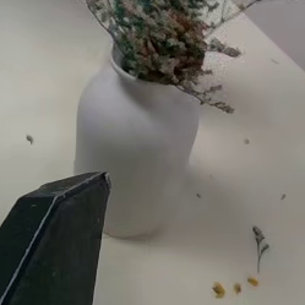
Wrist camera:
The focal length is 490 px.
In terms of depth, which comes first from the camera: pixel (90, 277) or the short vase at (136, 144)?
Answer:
Pixel (90, 277).
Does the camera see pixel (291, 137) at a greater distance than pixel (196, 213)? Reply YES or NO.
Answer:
YES.
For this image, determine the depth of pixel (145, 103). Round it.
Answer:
Roughly 28 cm.
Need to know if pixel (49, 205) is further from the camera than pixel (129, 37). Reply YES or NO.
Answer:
NO.
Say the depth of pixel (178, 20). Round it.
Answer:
Roughly 24 cm.
